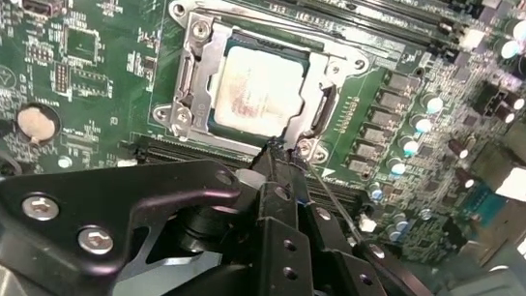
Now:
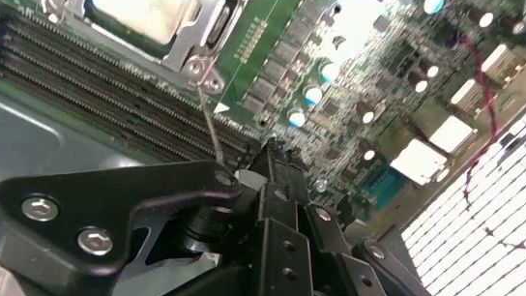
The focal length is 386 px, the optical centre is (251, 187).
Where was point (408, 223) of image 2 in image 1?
[522, 238]
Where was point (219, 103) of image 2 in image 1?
[326, 169]
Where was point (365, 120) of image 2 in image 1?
[462, 156]
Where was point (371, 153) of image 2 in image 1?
[471, 181]
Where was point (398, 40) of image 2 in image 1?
[479, 82]
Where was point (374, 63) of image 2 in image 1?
[459, 106]
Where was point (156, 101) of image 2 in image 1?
hidden
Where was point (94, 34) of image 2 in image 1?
[215, 142]
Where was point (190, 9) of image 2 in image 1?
[296, 105]
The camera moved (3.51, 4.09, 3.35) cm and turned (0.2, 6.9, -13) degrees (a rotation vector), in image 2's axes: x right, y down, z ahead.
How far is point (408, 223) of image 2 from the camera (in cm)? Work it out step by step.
Match in image 1: (522, 238)
Lens distortion: small
Corrected for the turn = (522, 238) rotated by (-0.2, -6.9, 13) degrees = (441, 286)
Parallax in y = 286 - 223 = 63 px
Pixels from centre = 286 - 187 = 99 px
Depth = (focal length * move down - pixels from centre * move ahead) / parallax = (386 * 4.09 - 99 * 3.35) / 63 = (1578.74 - 331.65) / 63 = 1247.09 / 63 = 19.8 cm
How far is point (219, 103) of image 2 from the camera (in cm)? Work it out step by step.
Match in image 1: (326, 169)
Lens distortion: small
Corrected for the turn = (326, 169) rotated by (-0.2, -6.9, 13) degrees = (281, 182)
Parallax in y = 182 - 103 = 79 px
Pixels from centre = 182 - 187 = -5 px
Depth = (focal length * move down - pixels from centre * move ahead) / parallax = (386 * 4.09 - (-5) * 3.35) / 79 = (1578.74 - (-16.75)) / 79 = 1595.49 / 79 = 20.2 cm
